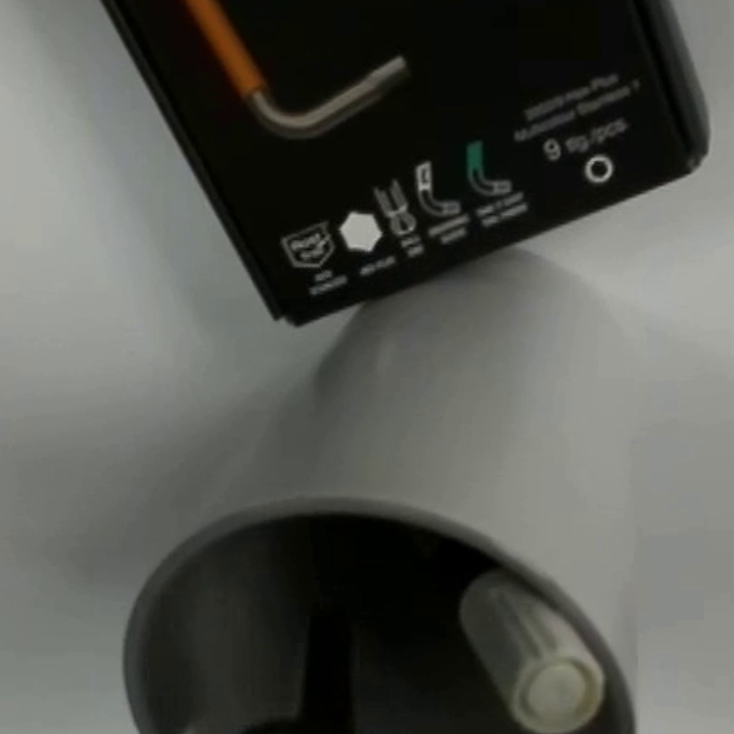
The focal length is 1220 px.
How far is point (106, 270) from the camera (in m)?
0.31
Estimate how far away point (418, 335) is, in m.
0.24
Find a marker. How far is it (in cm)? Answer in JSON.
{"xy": [536, 658], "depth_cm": 16.6}
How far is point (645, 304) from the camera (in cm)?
28.1
